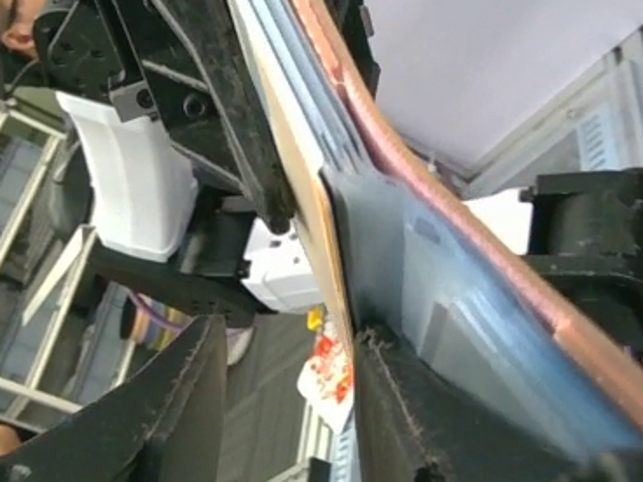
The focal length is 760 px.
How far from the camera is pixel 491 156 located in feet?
2.67

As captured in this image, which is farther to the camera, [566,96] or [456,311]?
[566,96]

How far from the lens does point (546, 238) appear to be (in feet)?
1.37

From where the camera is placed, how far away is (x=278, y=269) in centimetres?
50.7

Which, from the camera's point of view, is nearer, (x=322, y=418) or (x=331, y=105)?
(x=331, y=105)

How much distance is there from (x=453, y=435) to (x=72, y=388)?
3909 millimetres

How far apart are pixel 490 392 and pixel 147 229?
15.83 inches

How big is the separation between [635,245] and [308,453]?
1.877ft

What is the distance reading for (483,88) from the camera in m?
0.75

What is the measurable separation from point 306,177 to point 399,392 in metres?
0.04

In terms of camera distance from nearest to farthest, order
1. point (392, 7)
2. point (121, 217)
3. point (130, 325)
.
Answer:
point (121, 217)
point (392, 7)
point (130, 325)

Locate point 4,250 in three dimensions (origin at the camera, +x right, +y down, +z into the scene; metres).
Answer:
(-1.606, 0.049, 3.773)

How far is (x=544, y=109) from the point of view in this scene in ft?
2.48

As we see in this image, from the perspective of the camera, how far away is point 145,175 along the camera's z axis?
431 mm

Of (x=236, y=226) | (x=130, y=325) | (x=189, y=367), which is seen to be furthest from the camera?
(x=130, y=325)

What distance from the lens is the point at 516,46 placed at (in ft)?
2.31

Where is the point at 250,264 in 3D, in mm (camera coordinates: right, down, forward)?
(-49, 16, 522)

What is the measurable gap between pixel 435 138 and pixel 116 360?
10.852ft

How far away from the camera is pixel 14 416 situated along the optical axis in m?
3.67

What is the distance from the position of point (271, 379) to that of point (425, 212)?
330.2 centimetres

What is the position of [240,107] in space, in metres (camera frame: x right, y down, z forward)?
(-0.016, -0.027, 0.150)

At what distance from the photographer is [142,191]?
44.8 centimetres

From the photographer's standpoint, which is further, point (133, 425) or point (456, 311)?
point (456, 311)
